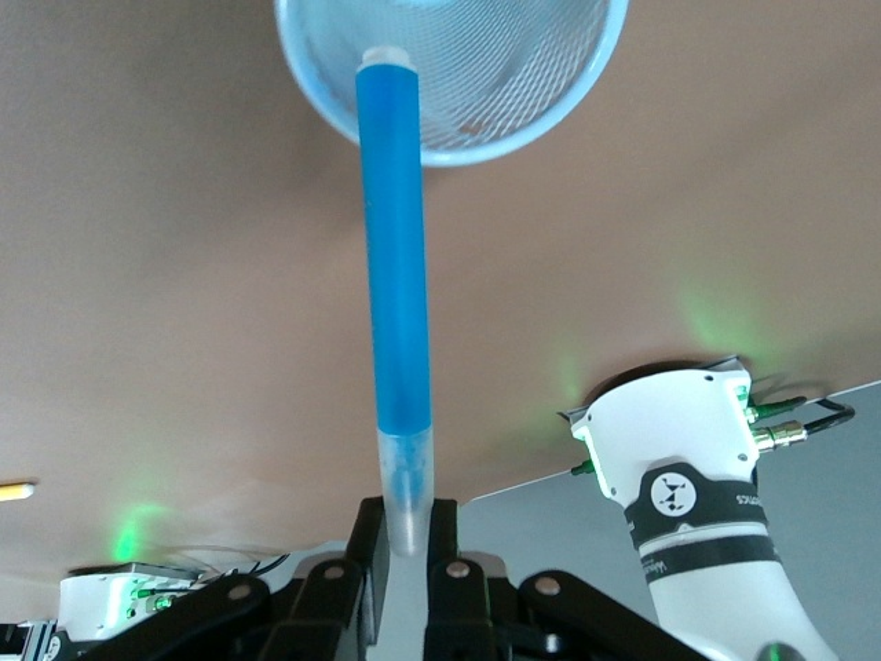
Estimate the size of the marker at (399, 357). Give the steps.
Real span ≈ 13.2 cm
Opposite edges: (386, 48), (408, 556)
Span in pixels = √((408 - 386)² + (556 - 48)²) = 508 px
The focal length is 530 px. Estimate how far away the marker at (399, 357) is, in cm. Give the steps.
Distance = focal length × real span / span in pixels = 530 × 13.2 / 508 = 13.8 cm
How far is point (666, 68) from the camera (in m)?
0.257
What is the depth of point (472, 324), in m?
0.424
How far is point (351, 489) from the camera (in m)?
0.736
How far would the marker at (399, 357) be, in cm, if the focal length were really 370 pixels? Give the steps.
Distance = focal length × real span / span in pixels = 370 × 13.2 / 508 = 9.6 cm
